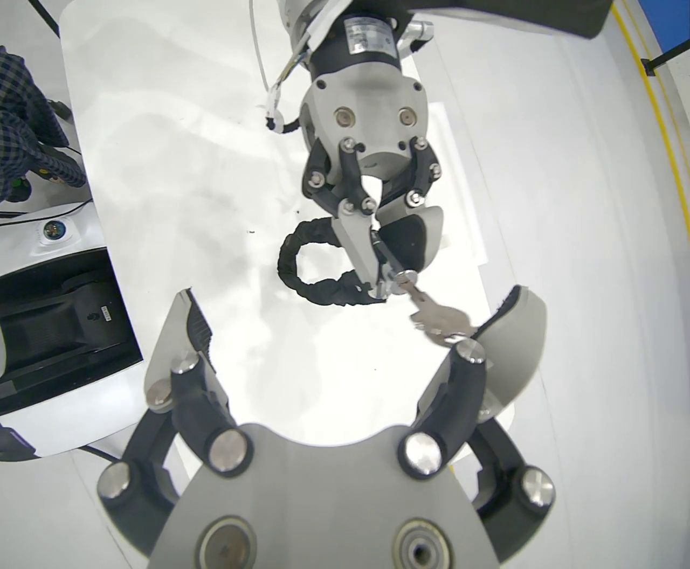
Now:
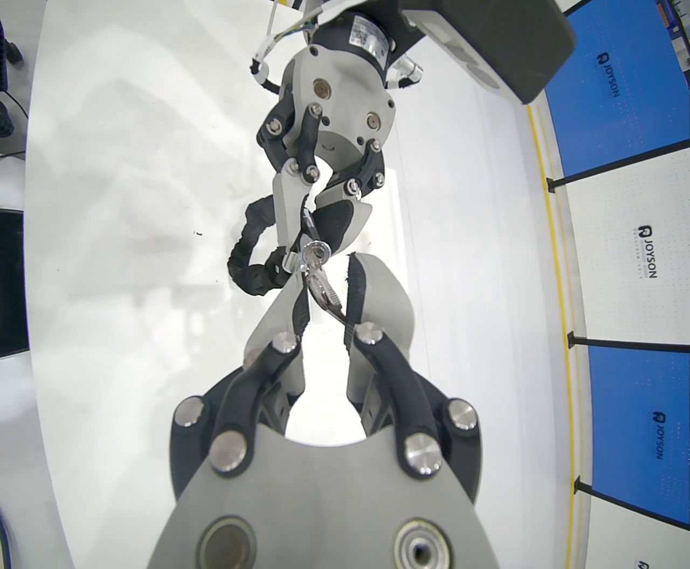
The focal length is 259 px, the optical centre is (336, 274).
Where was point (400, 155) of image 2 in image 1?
[447, 77]
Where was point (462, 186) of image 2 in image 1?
[534, 95]
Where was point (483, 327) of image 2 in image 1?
[588, 260]
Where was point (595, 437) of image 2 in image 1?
out of view
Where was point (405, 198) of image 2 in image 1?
[464, 130]
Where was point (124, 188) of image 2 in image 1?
[179, 208]
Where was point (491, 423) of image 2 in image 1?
[610, 366]
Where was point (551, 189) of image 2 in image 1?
[649, 72]
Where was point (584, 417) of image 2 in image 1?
out of view
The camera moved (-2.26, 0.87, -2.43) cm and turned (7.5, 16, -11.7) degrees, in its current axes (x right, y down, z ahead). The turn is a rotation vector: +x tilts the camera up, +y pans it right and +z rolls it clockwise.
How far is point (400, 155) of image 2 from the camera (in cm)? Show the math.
Same point in image 1: (447, 77)
Lens distortion: too large to triangulate
Depth: about 140.6 cm
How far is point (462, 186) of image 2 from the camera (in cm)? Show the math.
Same point in image 1: (534, 95)
Lens distortion: too large to triangulate
Depth: about 166.3 cm
